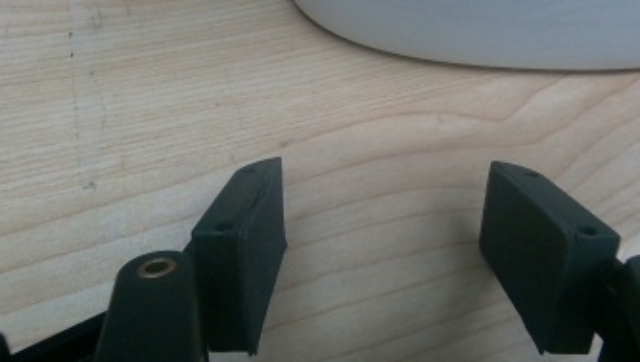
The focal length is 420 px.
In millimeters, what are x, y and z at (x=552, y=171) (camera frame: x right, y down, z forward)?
(68, -3, 116)

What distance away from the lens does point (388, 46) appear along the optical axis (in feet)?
0.443

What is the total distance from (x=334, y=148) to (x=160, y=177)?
0.051m

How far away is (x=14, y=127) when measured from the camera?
5.26 inches

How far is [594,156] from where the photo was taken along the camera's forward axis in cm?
11.8

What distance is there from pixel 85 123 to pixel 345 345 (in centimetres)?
10.3

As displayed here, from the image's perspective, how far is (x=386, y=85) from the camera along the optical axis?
0.135 m

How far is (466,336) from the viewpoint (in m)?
0.097

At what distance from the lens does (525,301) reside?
0.076m

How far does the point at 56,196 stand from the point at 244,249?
0.081 m

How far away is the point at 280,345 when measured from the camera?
98 millimetres

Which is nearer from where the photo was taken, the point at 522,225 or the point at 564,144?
the point at 522,225

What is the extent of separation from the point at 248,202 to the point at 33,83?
0.357 ft

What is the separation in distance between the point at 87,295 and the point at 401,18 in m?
0.115

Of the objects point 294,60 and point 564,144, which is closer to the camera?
point 564,144

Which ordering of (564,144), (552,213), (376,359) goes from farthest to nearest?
(564,144)
(376,359)
(552,213)

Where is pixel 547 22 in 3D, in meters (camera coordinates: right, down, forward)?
(0.067, -0.047, 0.117)

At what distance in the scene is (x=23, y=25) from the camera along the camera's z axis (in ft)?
0.512

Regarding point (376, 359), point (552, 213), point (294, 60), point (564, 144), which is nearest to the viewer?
point (552, 213)

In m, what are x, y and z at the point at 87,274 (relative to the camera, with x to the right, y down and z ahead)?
(-0.059, 0.024, 0.109)

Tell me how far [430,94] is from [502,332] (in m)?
0.074

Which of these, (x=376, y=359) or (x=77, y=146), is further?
(x=77, y=146)

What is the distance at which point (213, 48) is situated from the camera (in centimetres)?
14.6
